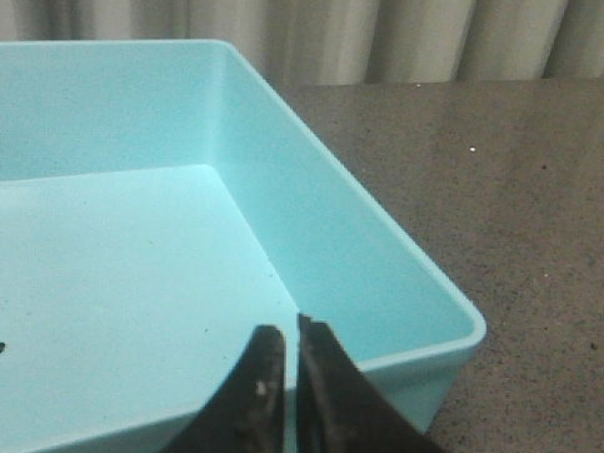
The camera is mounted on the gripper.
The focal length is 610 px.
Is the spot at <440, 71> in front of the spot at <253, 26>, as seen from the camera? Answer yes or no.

No

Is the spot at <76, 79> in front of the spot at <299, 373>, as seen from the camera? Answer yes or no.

No

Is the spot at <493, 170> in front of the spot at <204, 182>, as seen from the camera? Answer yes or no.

No

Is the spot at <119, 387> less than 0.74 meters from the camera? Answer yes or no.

Yes

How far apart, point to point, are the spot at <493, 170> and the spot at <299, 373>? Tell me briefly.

It comes to 0.496 meters.

